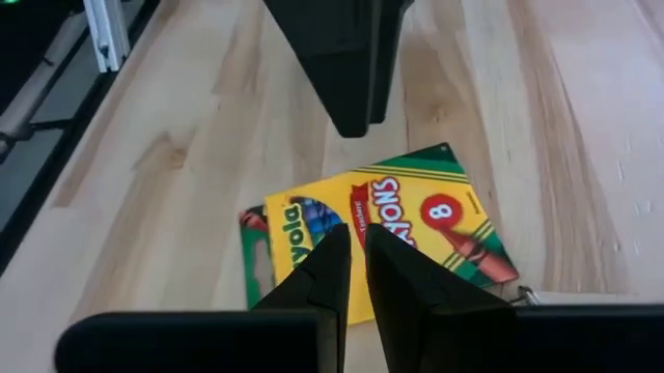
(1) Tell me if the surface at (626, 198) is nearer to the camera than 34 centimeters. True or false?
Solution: True
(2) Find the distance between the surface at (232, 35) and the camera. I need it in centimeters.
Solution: 27.2
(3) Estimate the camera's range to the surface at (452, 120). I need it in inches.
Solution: 7.3
